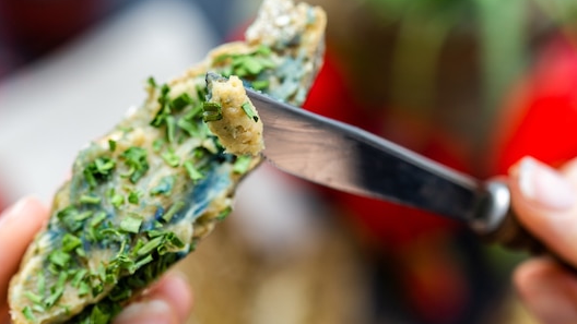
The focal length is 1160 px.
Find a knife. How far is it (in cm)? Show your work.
Position in the image: (386, 171)
Edges: (248, 95), (545, 250)
Apparent size = sqrt((545 - 248)^2 + (250 - 95)^2) = 335 px
True size: about 6.5 cm
Depth = focal length * true size / apparent size = 1160 * 6.5 / 335 = 22.5 cm
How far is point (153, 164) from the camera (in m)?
0.224
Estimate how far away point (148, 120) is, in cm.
22.7
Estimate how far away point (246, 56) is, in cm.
22.5
